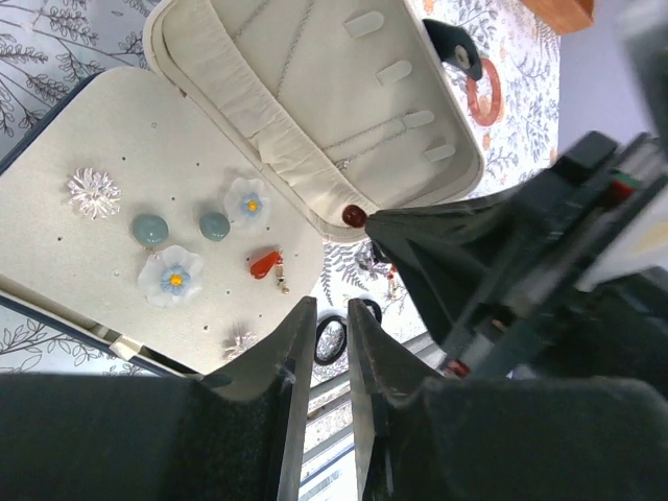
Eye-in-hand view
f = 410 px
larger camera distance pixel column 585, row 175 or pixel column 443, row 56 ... pixel column 443, row 56
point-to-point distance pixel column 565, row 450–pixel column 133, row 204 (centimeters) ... 18
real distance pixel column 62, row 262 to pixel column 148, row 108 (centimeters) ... 7
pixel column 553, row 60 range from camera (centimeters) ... 64
